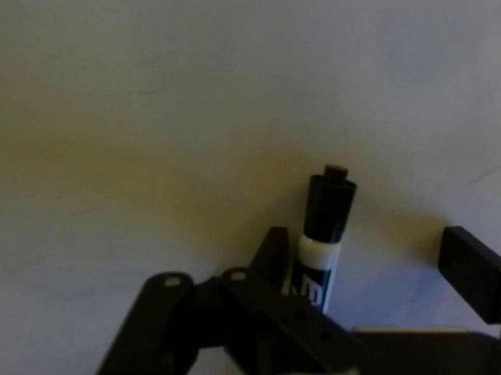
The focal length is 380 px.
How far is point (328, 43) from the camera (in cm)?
14.5
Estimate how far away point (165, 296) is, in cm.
10.6
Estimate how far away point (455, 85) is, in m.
0.150
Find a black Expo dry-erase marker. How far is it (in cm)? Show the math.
Position in the image: (331, 191)
Opposite edges: (303, 232), (340, 241)
Apparent span = sqrt((340 - 303)^2 + (241 - 232)^2) = 38 px
Actual span ≈ 1.4 cm
Depth = focal length * actual span / apparent span = 380 * 1.4 / 38 = 14.0 cm
